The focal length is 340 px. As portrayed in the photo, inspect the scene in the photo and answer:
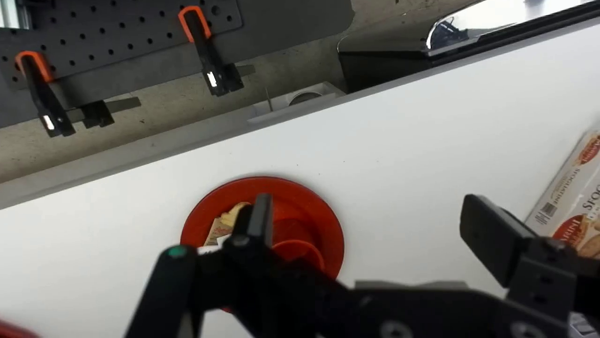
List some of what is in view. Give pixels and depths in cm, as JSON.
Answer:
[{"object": "cup", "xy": [291, 229], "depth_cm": 51.3}]

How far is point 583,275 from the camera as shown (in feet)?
0.365

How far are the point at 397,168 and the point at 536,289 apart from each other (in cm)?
45.8

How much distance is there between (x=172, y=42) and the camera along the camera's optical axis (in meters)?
0.431

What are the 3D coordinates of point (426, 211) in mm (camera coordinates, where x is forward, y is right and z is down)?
(564, 206, 67)

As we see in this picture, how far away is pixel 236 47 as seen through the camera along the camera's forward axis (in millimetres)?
445

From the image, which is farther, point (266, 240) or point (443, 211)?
point (443, 211)

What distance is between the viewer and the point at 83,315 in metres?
0.594

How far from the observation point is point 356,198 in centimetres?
55.0

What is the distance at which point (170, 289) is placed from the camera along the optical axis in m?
0.090

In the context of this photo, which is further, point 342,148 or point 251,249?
point 342,148

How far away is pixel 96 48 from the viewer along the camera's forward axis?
1.407 ft

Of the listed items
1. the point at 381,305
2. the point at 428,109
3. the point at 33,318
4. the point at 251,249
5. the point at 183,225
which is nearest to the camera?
the point at 381,305

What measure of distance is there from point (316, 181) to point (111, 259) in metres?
0.358

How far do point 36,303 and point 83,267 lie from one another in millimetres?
113

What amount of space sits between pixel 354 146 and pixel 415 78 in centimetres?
13.2

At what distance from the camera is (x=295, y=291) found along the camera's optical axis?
0.282ft

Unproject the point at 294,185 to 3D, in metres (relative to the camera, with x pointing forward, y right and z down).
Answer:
(0.510, -0.009, 0.023)
